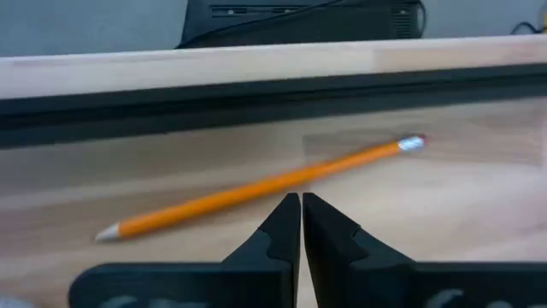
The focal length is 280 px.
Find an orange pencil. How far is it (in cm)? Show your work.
Location: (255, 186)
Opposite edges: (94, 238), (425, 140)
Size in the image = √((425 - 94)² + (238 - 140)²) = 345 px
Physical size ≈ 20.3 cm
Distance = focal length · physical size / size in the image = 280 · 20.3 / 345 = 16.5 cm
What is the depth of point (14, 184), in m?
0.14
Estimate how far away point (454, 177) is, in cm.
18.3
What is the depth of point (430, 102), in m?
0.17
